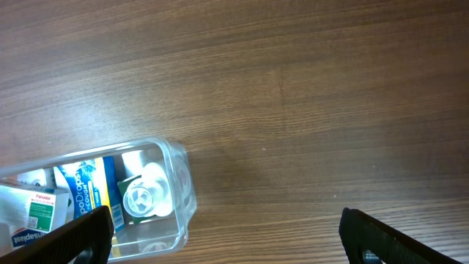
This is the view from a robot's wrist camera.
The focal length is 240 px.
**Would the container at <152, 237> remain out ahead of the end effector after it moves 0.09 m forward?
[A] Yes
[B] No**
[A]

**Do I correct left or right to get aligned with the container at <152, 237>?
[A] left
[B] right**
[A]

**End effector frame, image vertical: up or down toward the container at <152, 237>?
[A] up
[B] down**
[B]

